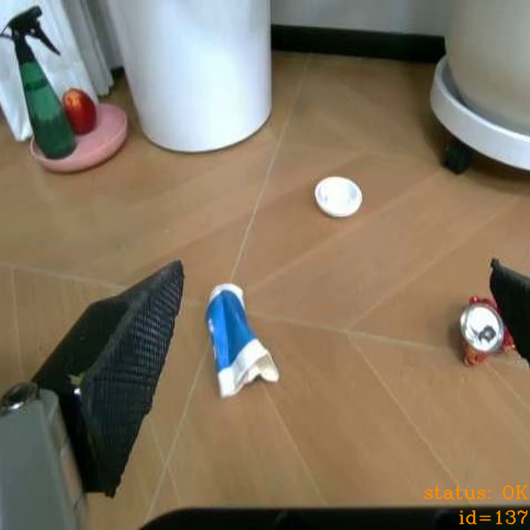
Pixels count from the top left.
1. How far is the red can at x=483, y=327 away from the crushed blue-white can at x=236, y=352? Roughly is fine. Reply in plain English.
Roughly 34 cm.
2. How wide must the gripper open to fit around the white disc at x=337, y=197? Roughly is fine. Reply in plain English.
Something like 9 cm.
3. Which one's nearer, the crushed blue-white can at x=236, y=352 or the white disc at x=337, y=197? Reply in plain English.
That's the crushed blue-white can.
